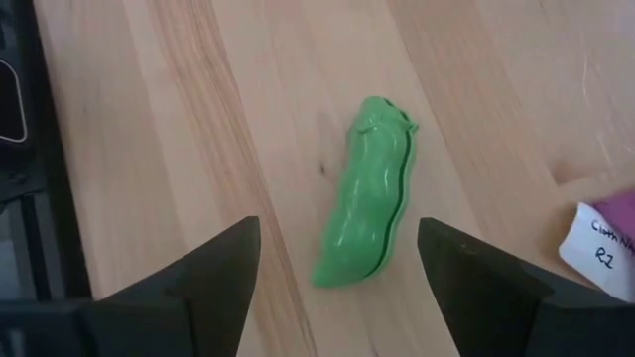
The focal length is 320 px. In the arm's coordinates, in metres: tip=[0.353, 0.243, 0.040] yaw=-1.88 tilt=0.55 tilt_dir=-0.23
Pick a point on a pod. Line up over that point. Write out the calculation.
Pod: at (367, 202)
Spot straight below the gripper: (345, 231)
Gap right in the picture ≈ 0.009 m
Gap up in the picture ≈ 0.011 m
Picture right, in the arm's axes = (cos(yaw), sin(yaw)) = (cos(-1.88), sin(-1.88)) = (-0.304, -0.953)
Picture up, in the arm's axes = (-sin(yaw), cos(yaw)) = (0.953, -0.304)
Move = gap right × picture right + gap up × picture up = 0.009 × (-0.304, -0.953) + 0.011 × (0.953, -0.304) = (0.008, -0.012) m
Target = tip + move = (0.353, 0.243) + (0.008, -0.012) = (0.361, 0.231) m
Distance to move = √(0.008² + (-0.012)²) = 0.014 m
Lined up already (within 0.02 m)? 0.014 < 0.02, so yes
